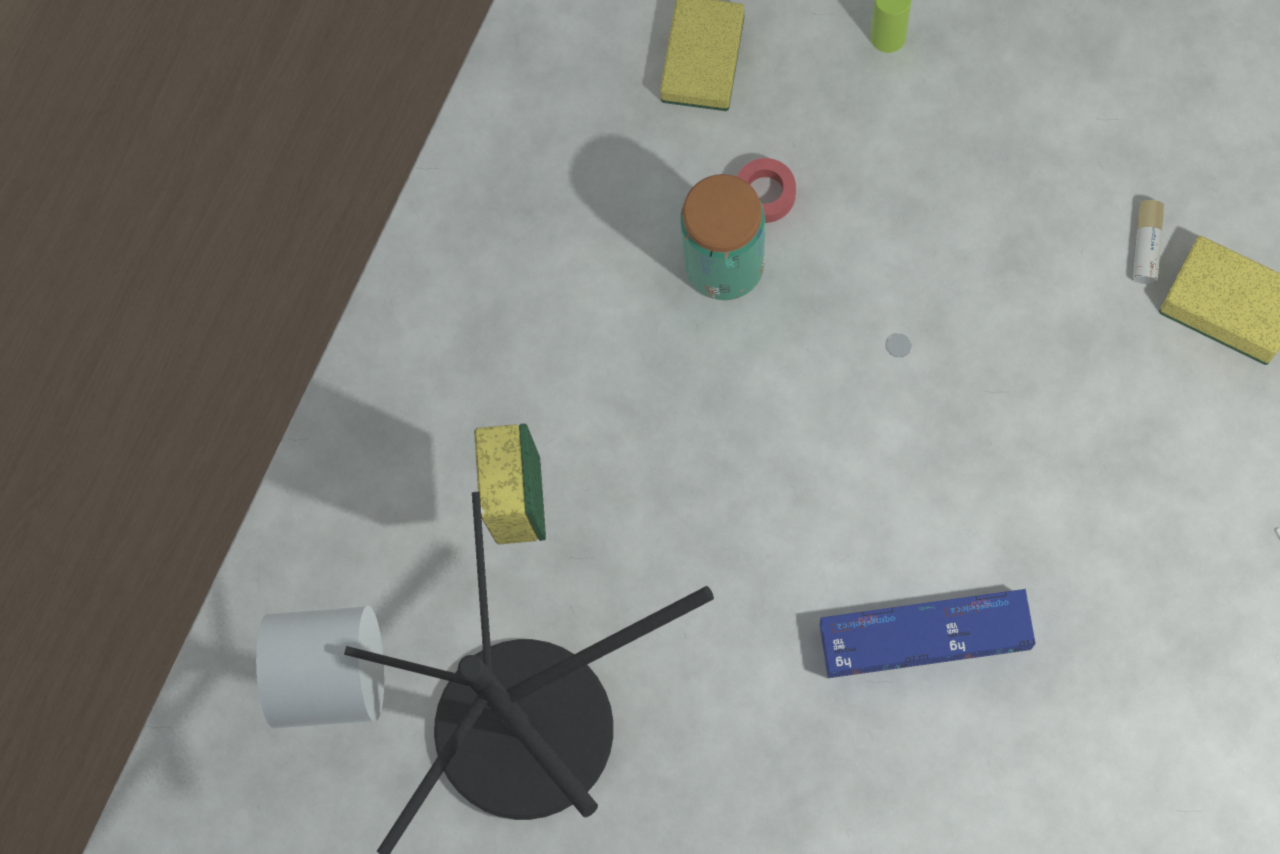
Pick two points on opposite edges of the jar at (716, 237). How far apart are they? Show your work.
Real span ≈ 6.7 cm
Edge pixels: (682, 237), (764, 237)
Apparent span = 764 - 682 = 82 px
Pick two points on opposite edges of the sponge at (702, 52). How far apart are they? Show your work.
Real span ≈ 6.3 cm
Edge pixels: (667, 47), (737, 58)
Apparent span = sqrt((737 - 667)^2 + (58 - 47)^2) = 71 px
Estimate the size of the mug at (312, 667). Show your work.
Real span ≈ 8.9 cm
Edge pixels: (257, 671), (378, 663)
Apparent span = sqrt((378 - 257)^2 + (671 - 663)^2) = 121 px
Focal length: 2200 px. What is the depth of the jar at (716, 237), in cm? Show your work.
Depth = focal length * real span / apparent span = 2200 * 6.7 / 82 = 179.8 cm
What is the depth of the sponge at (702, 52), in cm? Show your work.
Depth = focal length * real span / apparent span = 2200 * 6.3 / 71 = 195.2 cm
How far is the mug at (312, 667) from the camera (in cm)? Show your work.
Depth = focal length * real span / apparent span = 2200 * 8.9 / 121 = 161.8 cm
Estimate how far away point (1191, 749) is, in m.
1.80
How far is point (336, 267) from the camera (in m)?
2.69
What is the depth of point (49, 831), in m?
2.54
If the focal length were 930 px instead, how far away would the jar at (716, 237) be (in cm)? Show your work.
Depth = focal length * real span / apparent span = 930 * 6.7 / 82 = 76.0 cm
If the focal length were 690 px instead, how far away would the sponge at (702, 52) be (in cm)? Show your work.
Depth = focal length * real span / apparent span = 690 * 6.3 / 71 = 61.2 cm
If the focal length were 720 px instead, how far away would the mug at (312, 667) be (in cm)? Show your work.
Depth = focal length * real span / apparent span = 720 * 8.9 / 121 = 53.0 cm
